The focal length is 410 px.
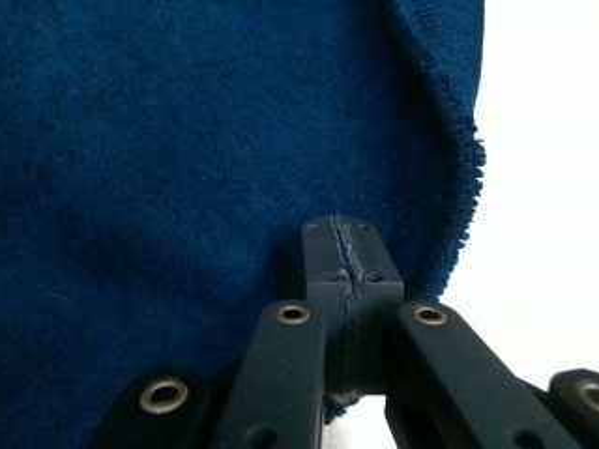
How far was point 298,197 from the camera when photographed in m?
0.120

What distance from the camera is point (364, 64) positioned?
132 mm

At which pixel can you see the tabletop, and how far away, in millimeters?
[586, 188], 146 millimeters

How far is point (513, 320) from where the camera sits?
0.128 meters

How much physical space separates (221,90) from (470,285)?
0.318ft

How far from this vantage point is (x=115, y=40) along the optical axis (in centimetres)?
11.1

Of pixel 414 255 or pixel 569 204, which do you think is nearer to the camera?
pixel 414 255

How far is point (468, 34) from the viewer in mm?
144

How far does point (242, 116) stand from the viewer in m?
0.118

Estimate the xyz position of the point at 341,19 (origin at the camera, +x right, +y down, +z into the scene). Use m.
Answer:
(0.014, -0.069, 0.135)

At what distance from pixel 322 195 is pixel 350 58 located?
0.048 meters

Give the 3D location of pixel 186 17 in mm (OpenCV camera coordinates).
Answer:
(-33, -61, 118)

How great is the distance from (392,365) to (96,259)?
0.077 meters

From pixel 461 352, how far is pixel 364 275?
2.4cm

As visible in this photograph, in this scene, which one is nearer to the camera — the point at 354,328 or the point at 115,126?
the point at 354,328

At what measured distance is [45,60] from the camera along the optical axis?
10.5cm

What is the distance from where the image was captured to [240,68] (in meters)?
0.122

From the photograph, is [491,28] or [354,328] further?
[491,28]
